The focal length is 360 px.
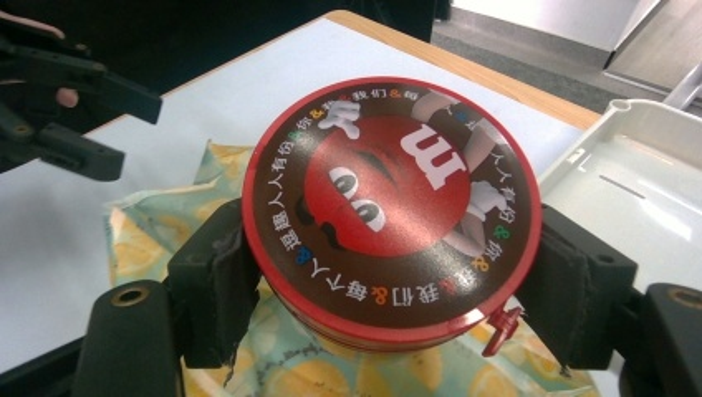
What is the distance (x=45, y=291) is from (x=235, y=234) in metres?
0.31

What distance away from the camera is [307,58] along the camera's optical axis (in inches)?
18.31

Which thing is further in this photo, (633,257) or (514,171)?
(633,257)

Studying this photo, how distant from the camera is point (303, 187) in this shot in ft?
0.26

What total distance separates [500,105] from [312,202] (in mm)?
359

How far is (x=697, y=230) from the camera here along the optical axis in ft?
0.88

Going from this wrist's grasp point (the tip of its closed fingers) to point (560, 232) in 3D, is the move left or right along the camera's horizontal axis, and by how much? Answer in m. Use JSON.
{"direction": "right", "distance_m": 0.037}

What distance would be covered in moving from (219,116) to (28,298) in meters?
0.23

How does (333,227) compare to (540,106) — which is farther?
(540,106)

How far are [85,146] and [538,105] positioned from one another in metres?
0.42

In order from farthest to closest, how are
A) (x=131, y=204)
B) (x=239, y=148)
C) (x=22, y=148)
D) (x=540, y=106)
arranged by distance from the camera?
(x=540, y=106), (x=239, y=148), (x=131, y=204), (x=22, y=148)

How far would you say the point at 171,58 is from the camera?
3.572 feet

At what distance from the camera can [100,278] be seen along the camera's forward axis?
0.29 m

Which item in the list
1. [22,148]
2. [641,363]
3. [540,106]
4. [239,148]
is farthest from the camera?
[540,106]

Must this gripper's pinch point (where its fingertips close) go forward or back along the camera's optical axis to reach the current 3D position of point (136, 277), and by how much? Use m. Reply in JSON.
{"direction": "forward", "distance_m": 0.086}

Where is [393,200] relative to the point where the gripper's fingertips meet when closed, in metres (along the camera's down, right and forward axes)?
(-0.006, 0.000, -0.034)

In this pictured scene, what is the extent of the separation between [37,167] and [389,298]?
45.9 cm

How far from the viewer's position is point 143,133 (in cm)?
39.7

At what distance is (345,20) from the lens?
0.54m

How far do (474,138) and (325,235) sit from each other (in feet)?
0.14

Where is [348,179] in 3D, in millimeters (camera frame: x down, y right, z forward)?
(-4, 0, 80)

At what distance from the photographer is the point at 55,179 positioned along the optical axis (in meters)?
0.36

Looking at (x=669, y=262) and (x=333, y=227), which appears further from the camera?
(x=669, y=262)

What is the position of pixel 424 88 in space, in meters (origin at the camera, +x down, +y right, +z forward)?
(-0.028, 0.019, 0.091)

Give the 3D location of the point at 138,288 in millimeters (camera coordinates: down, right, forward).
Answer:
(17, -39, 66)

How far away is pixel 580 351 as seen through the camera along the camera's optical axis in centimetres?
7.3

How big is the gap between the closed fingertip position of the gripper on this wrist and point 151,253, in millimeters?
161
